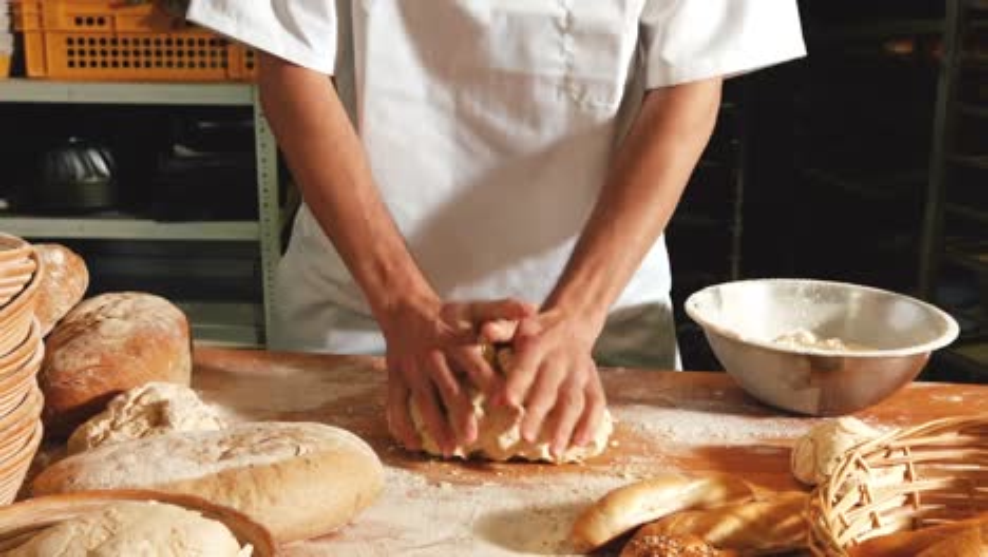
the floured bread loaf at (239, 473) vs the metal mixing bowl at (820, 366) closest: floured bread loaf
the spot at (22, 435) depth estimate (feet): 4.9
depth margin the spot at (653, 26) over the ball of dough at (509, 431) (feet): 1.1
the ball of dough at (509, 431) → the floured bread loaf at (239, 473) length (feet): 1.0
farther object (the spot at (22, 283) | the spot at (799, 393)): spot at (799, 393)
